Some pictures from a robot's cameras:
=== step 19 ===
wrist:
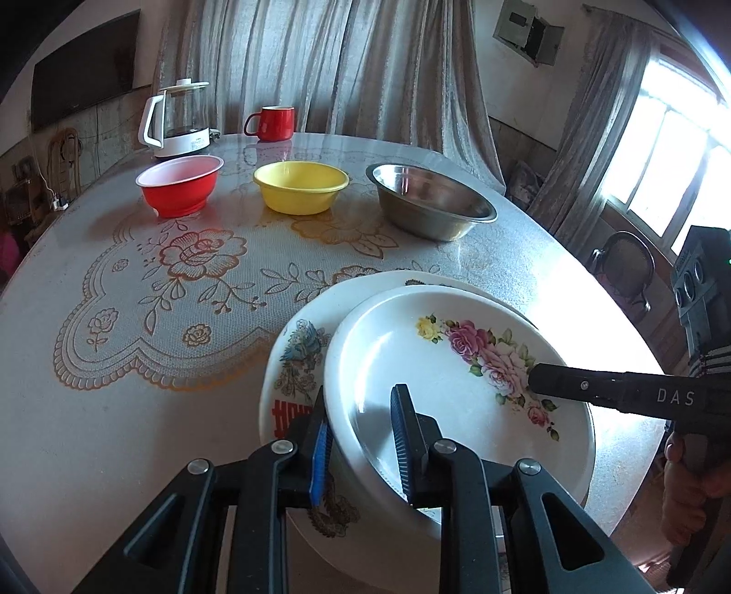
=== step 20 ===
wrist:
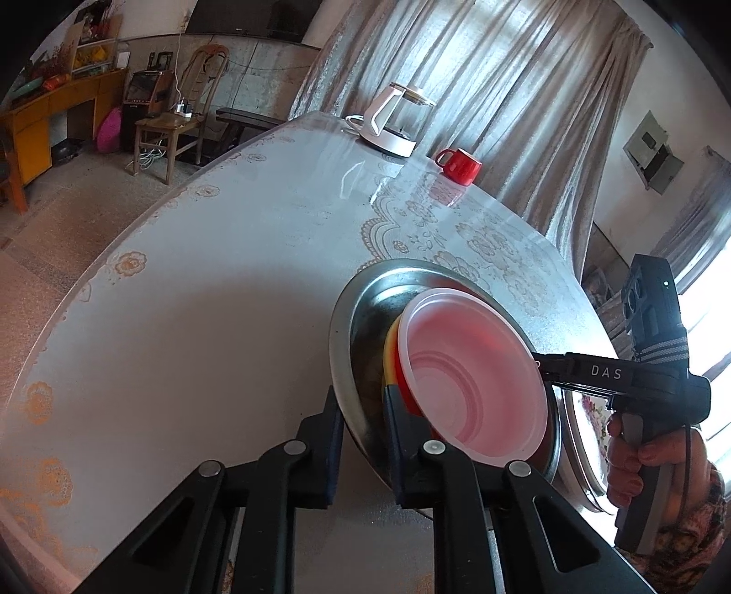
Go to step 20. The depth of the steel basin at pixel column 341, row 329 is 0.127 m.
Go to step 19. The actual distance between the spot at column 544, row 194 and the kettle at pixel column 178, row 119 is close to 2.803 m.
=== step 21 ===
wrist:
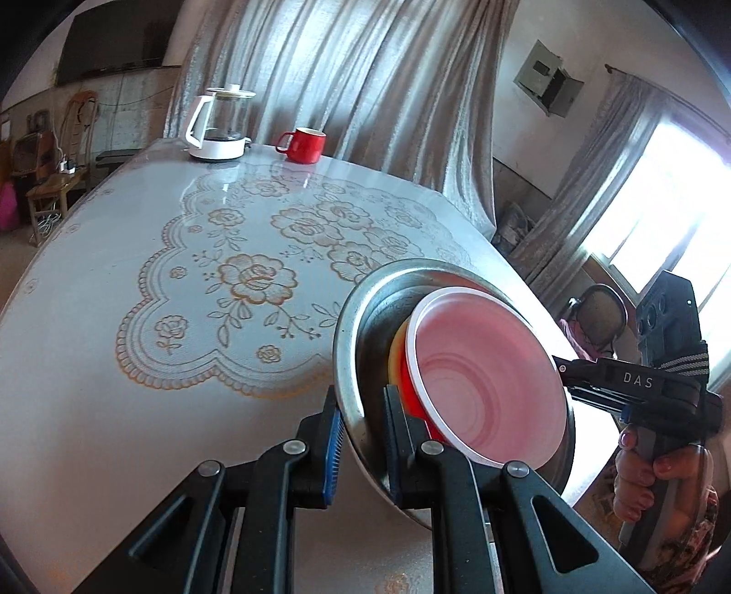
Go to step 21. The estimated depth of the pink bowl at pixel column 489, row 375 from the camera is 0.174 m.
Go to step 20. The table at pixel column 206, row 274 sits 0.175 m from the camera.
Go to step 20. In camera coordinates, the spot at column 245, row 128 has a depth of 1.460 m.
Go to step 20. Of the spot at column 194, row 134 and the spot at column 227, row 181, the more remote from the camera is the spot at column 194, row 134.
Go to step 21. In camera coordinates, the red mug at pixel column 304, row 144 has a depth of 0.589 m.
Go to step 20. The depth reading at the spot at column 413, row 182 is 0.497 m.
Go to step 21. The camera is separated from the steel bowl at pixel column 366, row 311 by 0.142 m.
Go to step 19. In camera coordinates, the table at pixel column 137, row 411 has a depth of 0.122 m.
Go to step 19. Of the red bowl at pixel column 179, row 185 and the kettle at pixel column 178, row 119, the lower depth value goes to the red bowl.
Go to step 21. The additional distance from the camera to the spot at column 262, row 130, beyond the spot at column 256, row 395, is 1.181 m.
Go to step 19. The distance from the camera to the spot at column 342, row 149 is 0.567 m.
